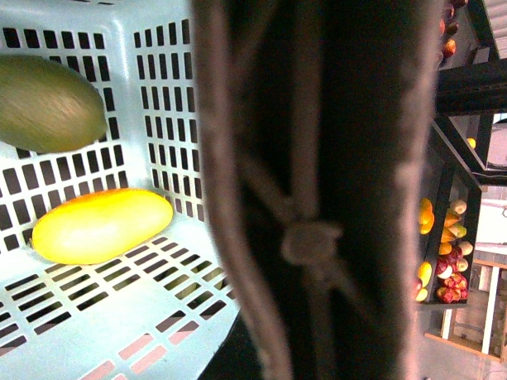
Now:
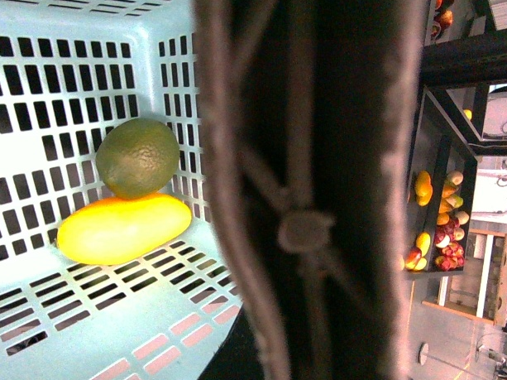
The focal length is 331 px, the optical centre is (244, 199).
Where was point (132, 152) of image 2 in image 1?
moved
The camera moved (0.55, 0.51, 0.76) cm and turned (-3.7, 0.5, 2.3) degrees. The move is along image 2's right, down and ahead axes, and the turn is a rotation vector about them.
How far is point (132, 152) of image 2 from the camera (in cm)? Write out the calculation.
In image 1: it moved, so can't triangulate
Depth by eye ~ 27.3 cm
